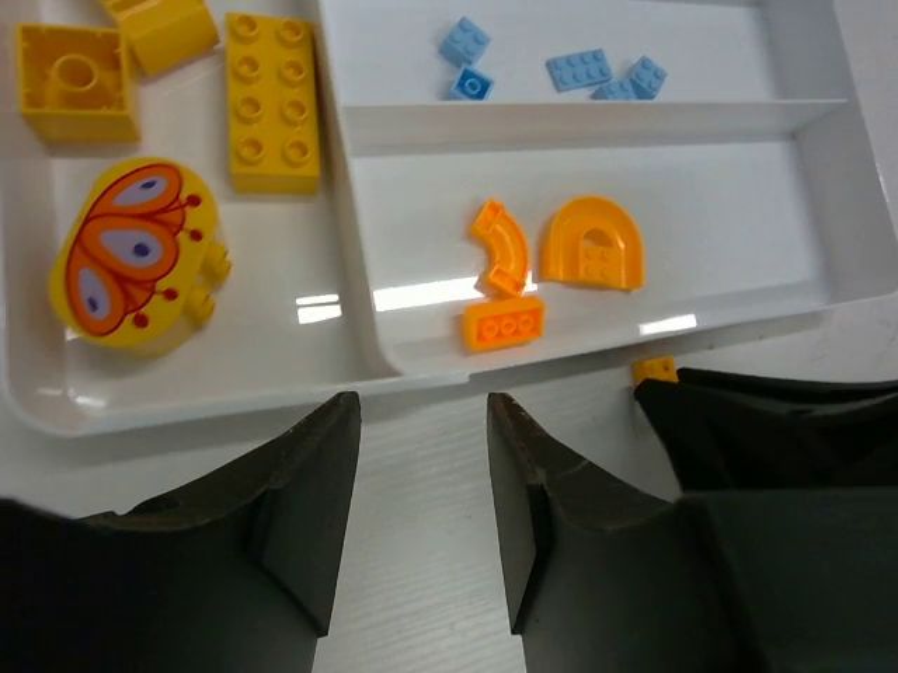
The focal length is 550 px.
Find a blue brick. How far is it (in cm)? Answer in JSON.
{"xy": [584, 69], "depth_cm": 26.3}
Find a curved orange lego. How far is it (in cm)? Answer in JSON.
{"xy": [594, 241], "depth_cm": 25.3}
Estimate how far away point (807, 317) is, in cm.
29.1
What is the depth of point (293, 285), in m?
0.21
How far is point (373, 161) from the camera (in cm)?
22.8
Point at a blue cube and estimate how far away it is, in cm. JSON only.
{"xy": [647, 76], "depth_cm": 26.6}
